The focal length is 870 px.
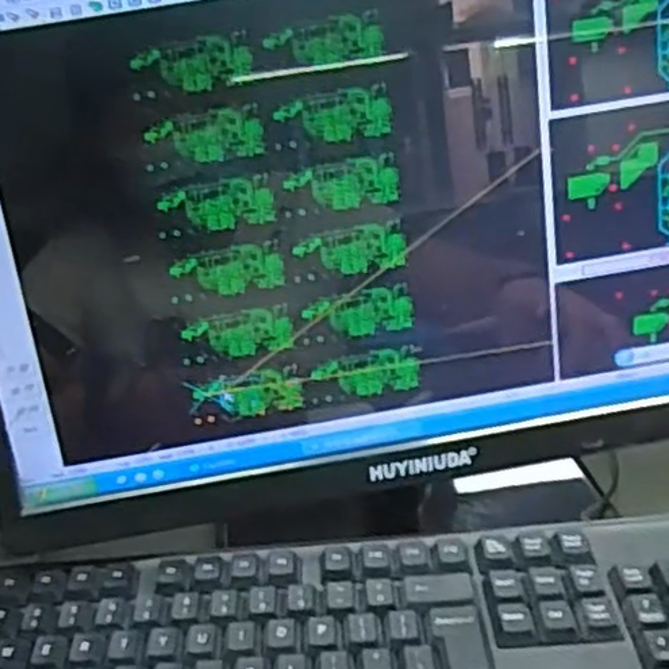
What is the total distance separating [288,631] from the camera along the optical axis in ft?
1.38

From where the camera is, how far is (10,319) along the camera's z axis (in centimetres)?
41.1

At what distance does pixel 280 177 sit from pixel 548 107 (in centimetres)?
13.2

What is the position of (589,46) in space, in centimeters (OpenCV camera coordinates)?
(11.9, -13.5, 41.1)

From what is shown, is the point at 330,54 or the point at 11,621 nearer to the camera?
the point at 330,54

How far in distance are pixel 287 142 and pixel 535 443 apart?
208mm

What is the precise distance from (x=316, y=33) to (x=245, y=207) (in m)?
0.09

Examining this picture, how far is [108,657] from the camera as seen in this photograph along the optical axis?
419mm

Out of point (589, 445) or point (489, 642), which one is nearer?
point (489, 642)

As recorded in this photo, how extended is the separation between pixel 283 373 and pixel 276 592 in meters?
0.11

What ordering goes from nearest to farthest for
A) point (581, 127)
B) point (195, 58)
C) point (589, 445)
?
1. point (195, 58)
2. point (581, 127)
3. point (589, 445)

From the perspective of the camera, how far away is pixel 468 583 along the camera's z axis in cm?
44.0

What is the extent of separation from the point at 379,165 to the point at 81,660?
0.904 ft

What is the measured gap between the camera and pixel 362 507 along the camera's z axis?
0.59 m

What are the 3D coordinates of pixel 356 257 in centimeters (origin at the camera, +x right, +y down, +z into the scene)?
(1.0, -3.8, 42.8)

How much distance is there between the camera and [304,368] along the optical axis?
1.462ft

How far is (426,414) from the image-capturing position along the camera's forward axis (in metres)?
0.46

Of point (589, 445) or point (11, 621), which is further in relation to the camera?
point (589, 445)

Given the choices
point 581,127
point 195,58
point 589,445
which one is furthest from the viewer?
point 589,445

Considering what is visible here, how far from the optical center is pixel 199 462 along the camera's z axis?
45.3 cm

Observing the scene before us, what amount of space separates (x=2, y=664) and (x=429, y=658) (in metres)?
0.20

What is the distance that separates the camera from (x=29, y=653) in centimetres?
42.2

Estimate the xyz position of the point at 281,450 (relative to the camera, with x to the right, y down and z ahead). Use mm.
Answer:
(-28, 60, 457)
